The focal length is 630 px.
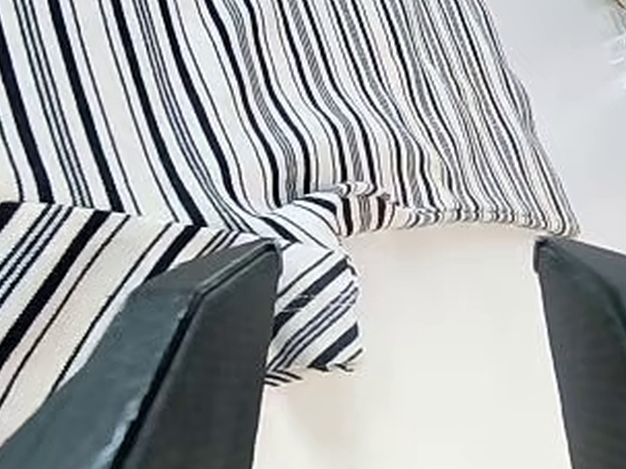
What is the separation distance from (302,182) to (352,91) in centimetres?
6.3

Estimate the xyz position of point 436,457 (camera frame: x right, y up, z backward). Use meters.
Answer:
(0.043, -0.077, -0.215)

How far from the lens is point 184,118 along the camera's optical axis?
197 mm

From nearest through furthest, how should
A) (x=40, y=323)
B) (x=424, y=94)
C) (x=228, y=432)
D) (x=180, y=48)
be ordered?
(x=228, y=432)
(x=40, y=323)
(x=180, y=48)
(x=424, y=94)

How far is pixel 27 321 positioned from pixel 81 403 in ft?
0.291

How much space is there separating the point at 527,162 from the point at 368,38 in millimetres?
129

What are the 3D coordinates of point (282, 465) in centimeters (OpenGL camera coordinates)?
(-0.8, -6.2, -17.5)

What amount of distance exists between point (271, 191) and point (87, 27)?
0.226ft

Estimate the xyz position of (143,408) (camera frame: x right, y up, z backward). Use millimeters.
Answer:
(-16, -17, -64)

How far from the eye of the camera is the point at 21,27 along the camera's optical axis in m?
0.175

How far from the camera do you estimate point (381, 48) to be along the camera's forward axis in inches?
11.57

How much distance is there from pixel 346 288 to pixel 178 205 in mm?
53

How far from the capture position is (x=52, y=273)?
153 millimetres

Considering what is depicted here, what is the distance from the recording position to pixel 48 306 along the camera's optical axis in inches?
5.89

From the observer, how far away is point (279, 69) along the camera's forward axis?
0.784 ft

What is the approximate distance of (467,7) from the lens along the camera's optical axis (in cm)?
38.1

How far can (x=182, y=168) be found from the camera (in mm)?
187

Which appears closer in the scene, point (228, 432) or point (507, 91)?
point (228, 432)

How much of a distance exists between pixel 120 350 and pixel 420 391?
16.8 cm

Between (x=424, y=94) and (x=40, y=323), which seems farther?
(x=424, y=94)

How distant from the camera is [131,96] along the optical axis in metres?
0.188

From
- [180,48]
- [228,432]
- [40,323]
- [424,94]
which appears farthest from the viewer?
[424,94]
